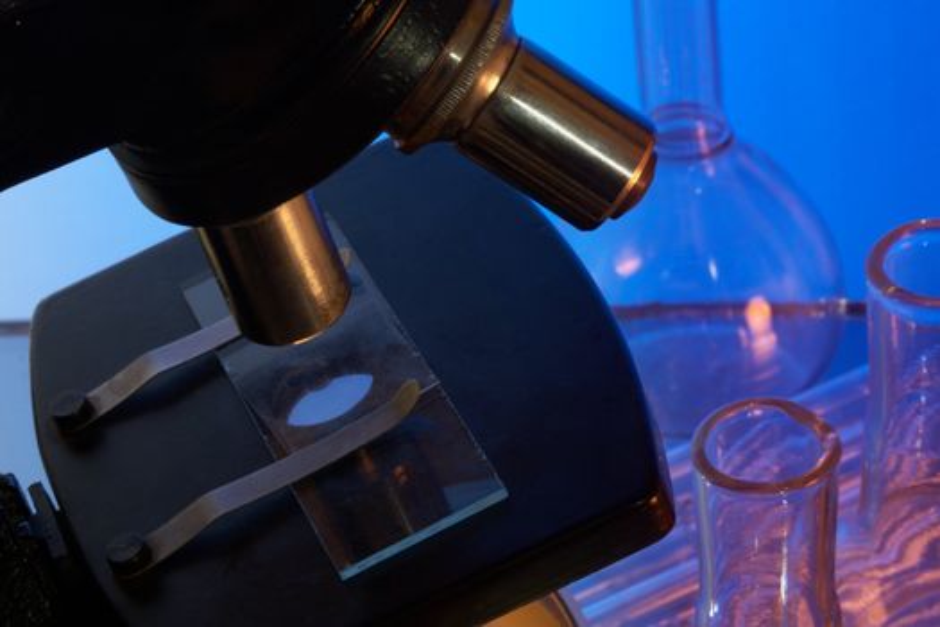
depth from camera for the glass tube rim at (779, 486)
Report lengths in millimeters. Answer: 393 mm
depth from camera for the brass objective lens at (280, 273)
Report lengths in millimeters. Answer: 377 mm
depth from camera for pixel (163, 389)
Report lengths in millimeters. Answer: 437 mm
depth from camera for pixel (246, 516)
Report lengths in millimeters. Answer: 413 mm
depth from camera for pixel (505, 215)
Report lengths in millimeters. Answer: 454 mm
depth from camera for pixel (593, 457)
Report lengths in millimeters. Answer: 412 mm
